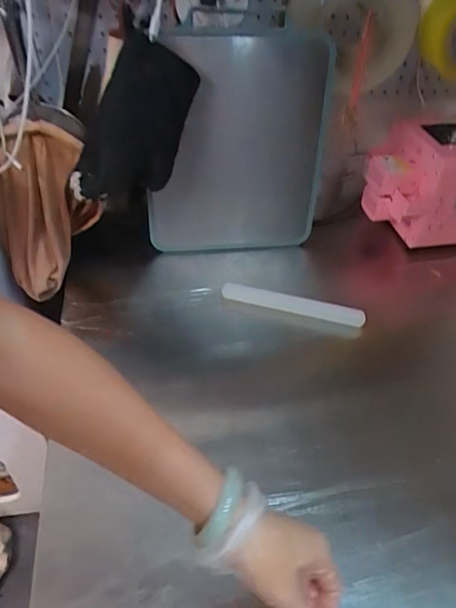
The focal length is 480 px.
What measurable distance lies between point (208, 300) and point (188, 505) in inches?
17.08

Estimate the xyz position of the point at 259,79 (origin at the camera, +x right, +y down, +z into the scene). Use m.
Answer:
(0.047, -0.333, 0.709)

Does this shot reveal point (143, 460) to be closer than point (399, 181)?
Yes

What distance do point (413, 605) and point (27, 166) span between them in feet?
2.474

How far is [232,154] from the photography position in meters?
0.779

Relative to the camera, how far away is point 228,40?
0.634 metres

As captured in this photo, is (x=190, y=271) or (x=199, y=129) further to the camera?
(x=190, y=271)

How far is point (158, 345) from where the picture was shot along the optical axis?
32.65 inches

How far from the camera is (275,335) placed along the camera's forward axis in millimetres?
794

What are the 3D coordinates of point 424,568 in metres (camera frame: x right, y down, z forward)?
(0.202, 0.272, 0.504)

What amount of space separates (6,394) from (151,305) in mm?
443

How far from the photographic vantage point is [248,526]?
0.347 m

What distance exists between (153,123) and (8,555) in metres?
1.160

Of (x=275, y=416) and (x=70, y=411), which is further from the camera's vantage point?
(x=275, y=416)

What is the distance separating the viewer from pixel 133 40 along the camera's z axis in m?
0.617

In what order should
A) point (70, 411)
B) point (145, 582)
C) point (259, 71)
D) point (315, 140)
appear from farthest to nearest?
point (315, 140), point (259, 71), point (145, 582), point (70, 411)

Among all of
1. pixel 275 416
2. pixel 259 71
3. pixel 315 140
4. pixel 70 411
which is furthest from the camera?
pixel 275 416

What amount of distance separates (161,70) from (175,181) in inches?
6.84

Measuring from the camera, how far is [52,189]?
74.7 cm

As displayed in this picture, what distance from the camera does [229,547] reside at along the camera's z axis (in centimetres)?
34.3

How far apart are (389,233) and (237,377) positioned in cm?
46.2

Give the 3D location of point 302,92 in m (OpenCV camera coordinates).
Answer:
(0.117, -0.331, 0.750)

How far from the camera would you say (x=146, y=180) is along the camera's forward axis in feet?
2.738
